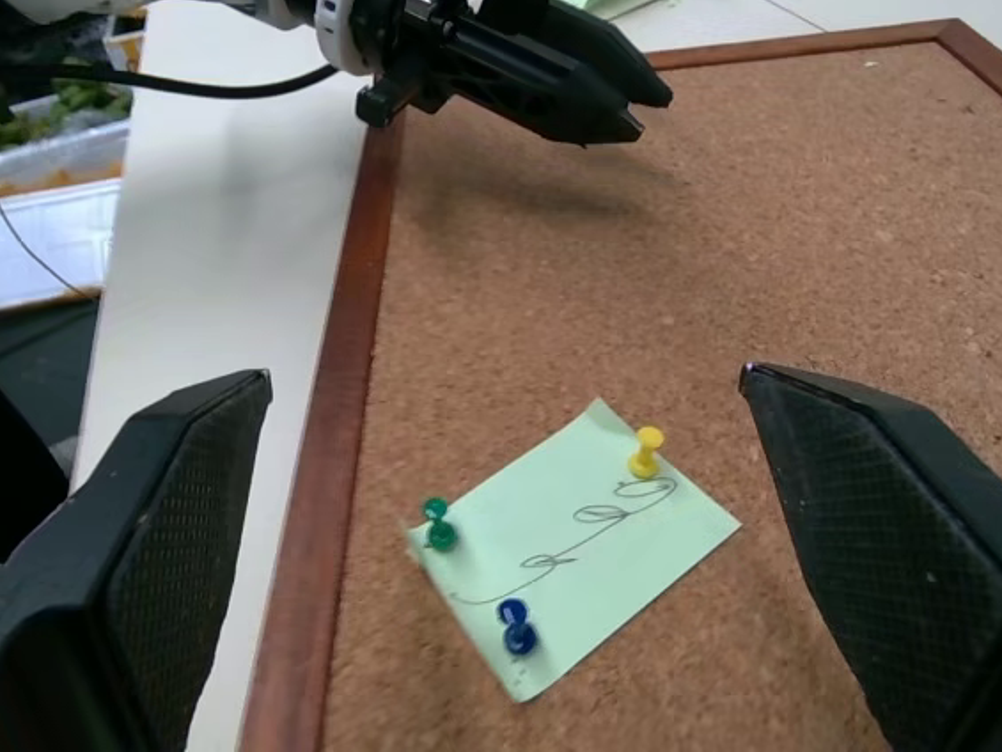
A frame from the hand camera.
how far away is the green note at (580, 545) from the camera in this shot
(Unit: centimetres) 16.9
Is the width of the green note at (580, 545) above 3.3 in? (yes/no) no
